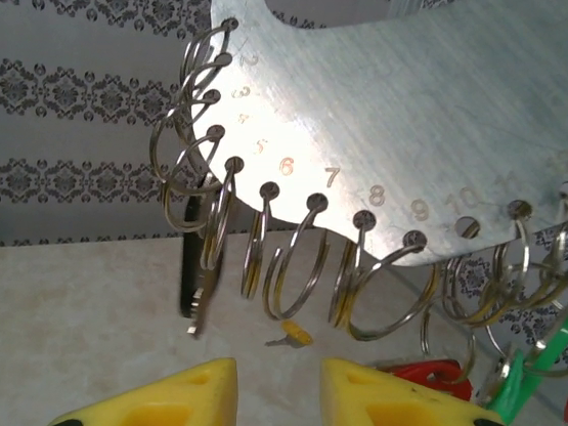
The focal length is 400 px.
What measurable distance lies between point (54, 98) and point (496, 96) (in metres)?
0.604

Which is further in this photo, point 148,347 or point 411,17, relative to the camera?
point 148,347

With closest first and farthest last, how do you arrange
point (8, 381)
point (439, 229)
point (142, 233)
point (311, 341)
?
point (439, 229), point (8, 381), point (311, 341), point (142, 233)

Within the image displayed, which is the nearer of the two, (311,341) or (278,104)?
(278,104)

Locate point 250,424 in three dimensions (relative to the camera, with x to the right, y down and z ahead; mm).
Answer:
(-34, 212, 394)

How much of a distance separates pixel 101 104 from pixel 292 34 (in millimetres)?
573

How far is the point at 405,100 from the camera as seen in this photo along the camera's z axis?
0.264 feet

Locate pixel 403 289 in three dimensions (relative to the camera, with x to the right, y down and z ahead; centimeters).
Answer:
(21.1, 13.5, 70.8)

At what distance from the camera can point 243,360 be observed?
0.468 metres

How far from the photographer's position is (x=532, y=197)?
71 mm

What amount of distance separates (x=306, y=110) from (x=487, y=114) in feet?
0.114

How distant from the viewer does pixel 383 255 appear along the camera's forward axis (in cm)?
7.5

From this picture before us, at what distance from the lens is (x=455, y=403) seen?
0.068 metres

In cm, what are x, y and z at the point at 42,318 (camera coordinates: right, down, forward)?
(-27.6, 12.1, 44.8)

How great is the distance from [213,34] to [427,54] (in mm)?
47

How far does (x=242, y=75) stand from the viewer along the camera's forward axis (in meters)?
0.088

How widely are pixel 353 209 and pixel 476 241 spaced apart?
22 mm

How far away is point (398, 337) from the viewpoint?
0.581m

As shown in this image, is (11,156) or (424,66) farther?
(11,156)

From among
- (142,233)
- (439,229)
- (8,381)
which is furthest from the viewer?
(142,233)

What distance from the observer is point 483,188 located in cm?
7.3

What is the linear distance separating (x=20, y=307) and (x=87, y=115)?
0.923 ft

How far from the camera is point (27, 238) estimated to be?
24.16 inches
